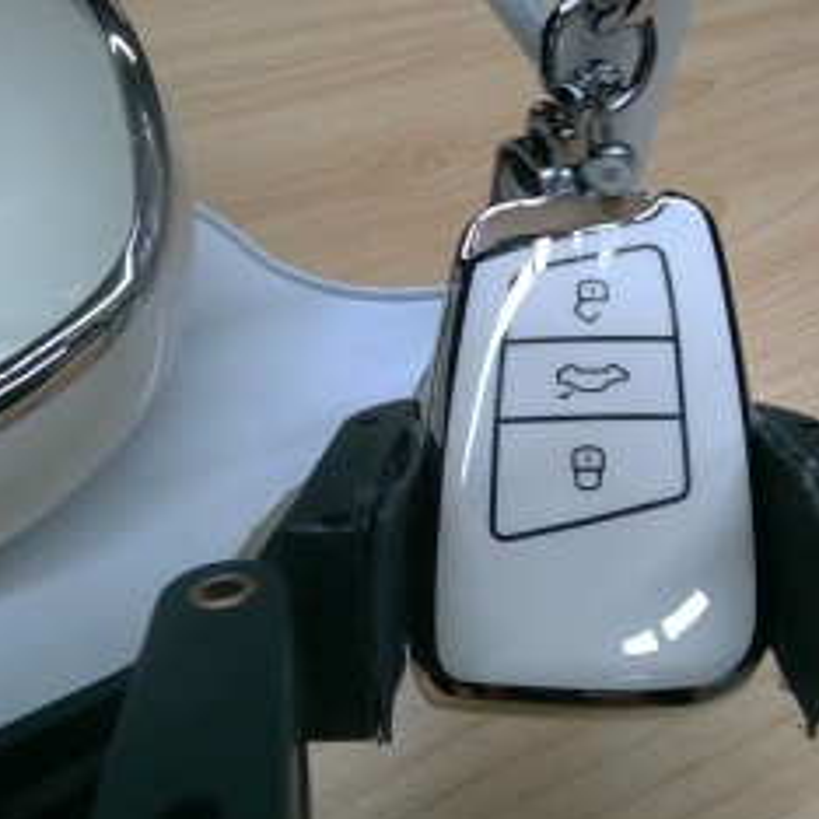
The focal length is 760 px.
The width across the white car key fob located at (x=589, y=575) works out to 4cm.
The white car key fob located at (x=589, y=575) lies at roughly 8cm from the camera.
